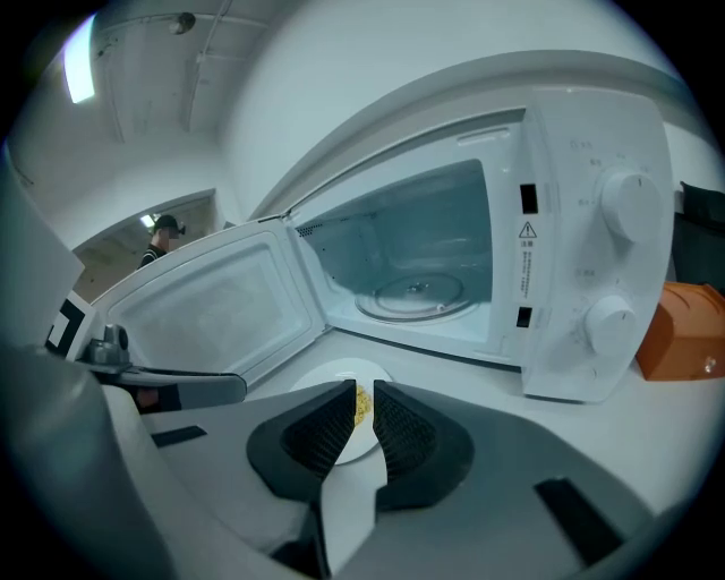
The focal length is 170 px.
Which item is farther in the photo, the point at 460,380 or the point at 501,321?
the point at 460,380

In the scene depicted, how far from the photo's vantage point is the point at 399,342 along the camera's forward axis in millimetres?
249

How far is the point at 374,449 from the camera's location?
137mm

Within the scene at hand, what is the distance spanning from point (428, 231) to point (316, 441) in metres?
0.45

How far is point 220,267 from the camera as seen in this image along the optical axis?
21.5 cm

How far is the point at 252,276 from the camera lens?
253 mm

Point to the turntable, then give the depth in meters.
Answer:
(414,293), 0.321 meters

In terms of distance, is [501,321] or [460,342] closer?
[501,321]

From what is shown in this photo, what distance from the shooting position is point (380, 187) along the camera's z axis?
0.520 ft

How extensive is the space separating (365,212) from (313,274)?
22.0 centimetres

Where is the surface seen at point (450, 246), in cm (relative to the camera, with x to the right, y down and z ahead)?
(21.4, -11.6, 38.5)

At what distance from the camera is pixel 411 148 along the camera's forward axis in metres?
0.12

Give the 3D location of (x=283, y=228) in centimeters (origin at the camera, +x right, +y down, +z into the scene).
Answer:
(-13.7, -11.4, 27.1)

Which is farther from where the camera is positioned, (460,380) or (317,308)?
(317,308)

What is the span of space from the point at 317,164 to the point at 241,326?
48.13 inches

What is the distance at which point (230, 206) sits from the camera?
176.3 cm

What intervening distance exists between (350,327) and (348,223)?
0.24 metres

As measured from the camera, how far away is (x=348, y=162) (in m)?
0.89
